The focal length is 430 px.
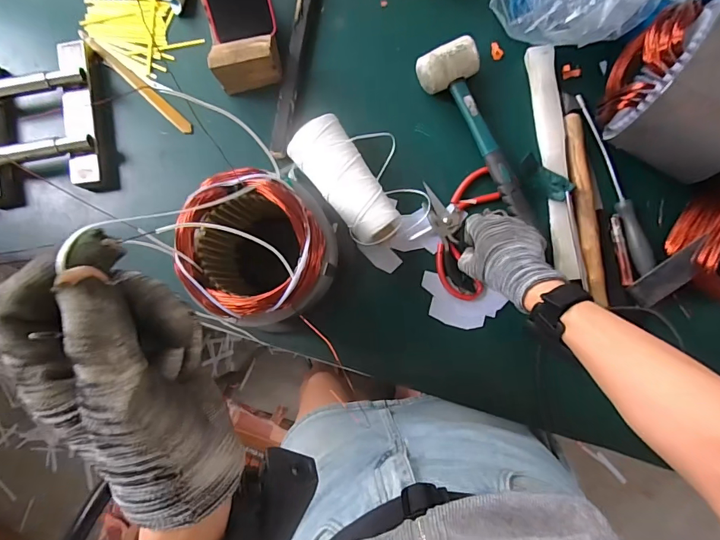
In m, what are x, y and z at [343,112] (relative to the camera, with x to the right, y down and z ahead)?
(-0.023, -0.214, 0.582)

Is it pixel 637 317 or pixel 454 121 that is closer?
pixel 637 317

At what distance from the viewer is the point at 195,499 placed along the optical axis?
0.177m

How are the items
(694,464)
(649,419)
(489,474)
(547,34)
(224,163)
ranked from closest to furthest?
(694,464), (649,419), (489,474), (547,34), (224,163)

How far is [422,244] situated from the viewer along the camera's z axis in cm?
55.6

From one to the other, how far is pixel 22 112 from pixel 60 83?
0.094 m

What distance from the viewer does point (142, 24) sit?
59.0 cm

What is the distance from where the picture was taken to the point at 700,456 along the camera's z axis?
0.962 ft

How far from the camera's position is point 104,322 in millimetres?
155

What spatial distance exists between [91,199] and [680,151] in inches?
28.22

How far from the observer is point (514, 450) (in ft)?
1.488

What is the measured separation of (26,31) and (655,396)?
0.884 metres

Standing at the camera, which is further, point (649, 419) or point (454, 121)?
point (454, 121)

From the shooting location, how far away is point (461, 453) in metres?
0.438

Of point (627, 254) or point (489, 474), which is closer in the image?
point (489, 474)

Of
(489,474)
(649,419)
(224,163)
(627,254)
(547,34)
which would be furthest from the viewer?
(224,163)

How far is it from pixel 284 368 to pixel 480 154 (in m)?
0.877

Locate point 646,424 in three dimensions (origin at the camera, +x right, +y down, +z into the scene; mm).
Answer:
(216, 118, 329)

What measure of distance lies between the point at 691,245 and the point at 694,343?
11.4 cm

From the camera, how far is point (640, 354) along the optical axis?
0.342 metres

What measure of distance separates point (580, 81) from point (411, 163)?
0.240m

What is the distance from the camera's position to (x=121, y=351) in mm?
156

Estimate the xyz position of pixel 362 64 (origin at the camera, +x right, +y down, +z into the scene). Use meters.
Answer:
(0.002, -0.280, 0.586)
